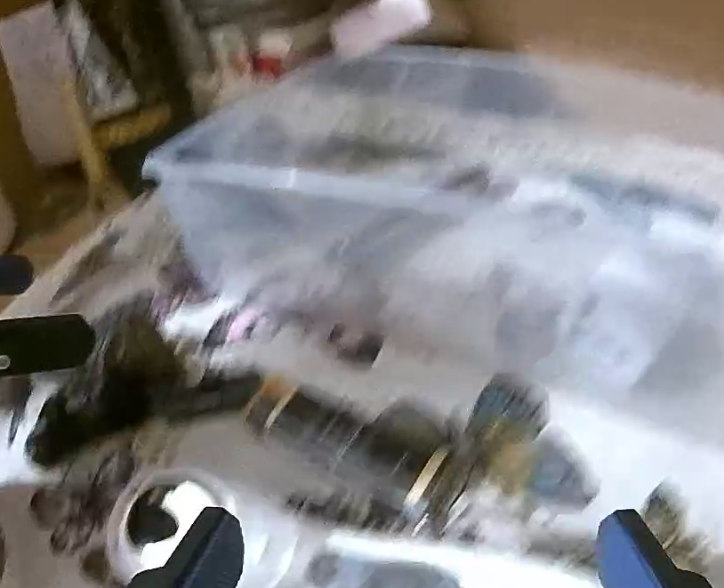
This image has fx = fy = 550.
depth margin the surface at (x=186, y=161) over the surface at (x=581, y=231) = 0.098 m
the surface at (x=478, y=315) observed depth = 0.181 m
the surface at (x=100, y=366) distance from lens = 0.224 m
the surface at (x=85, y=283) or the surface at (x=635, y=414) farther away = The surface at (x=85, y=283)
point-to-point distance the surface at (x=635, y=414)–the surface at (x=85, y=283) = 0.289 m
